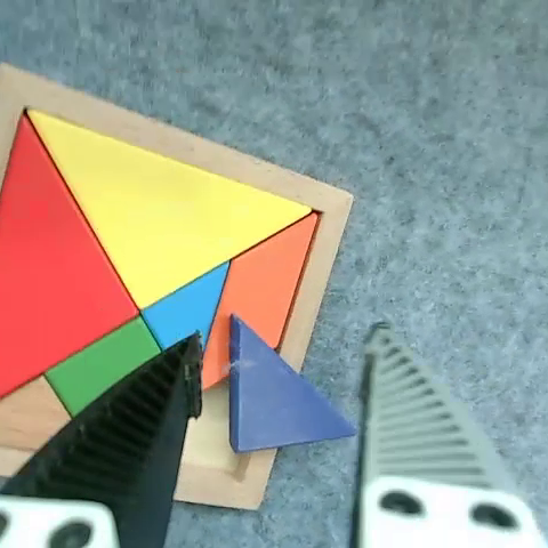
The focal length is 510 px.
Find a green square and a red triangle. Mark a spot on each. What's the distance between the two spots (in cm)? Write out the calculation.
Green square: pixel (99, 363), depth ≈ 16.7 cm
Red triangle: pixel (38, 275), depth ≈ 15.9 cm
Gap across the image ≈ 3.3 cm
Depth gap = 16.7 − 15.9 = 0.8 cm
Distance = √(gap across the image² + depth gap²) = √(3.3² + 0.8²) = 3.4 cm
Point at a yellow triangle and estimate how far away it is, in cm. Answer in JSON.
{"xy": [152, 206], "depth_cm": 16.5}
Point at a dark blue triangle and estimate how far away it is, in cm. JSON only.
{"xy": [271, 394], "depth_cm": 18.0}
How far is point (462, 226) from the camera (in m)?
0.21
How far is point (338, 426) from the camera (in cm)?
18.7
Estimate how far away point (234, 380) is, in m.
0.18
